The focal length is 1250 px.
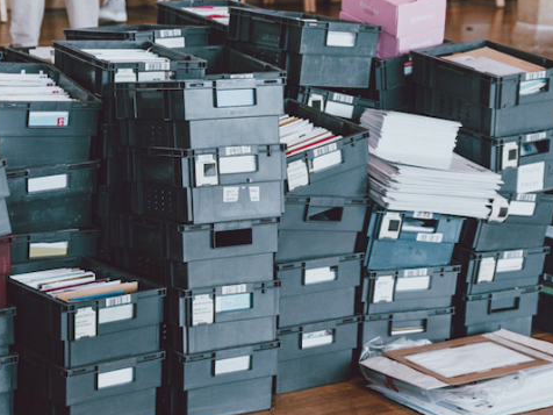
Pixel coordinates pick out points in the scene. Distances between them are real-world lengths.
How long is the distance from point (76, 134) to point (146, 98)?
0.34 meters

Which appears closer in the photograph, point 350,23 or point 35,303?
point 35,303

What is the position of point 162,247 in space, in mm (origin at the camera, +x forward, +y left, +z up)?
(3795, 345, -120)

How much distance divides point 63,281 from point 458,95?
1597 mm

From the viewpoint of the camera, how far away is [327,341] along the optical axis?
4124 mm

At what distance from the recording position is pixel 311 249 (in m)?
4.05

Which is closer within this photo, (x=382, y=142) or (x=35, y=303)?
(x=35, y=303)

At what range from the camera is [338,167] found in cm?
405

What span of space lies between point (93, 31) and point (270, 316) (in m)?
1.51

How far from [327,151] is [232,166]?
40 cm

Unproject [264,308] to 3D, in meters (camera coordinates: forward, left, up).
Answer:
(3.86, 0.04, -0.31)

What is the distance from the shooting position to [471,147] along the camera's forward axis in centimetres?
441

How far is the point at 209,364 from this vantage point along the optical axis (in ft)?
12.4

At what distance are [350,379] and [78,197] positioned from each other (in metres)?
1.09

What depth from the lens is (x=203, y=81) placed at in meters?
3.65

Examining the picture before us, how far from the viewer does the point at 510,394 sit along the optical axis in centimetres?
394

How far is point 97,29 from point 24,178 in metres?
1.10

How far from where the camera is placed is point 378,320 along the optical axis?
4.23 meters

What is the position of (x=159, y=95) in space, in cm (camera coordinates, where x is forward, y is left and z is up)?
(371, 34, 33)

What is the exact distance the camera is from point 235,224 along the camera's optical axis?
3.76 meters

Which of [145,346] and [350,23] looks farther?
[350,23]
